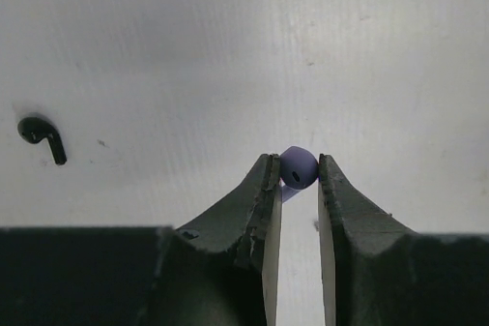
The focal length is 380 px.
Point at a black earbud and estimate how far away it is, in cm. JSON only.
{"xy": [34, 129], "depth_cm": 20.9}
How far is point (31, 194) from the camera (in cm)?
22.7
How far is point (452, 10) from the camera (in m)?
0.241
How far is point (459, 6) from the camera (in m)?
0.241
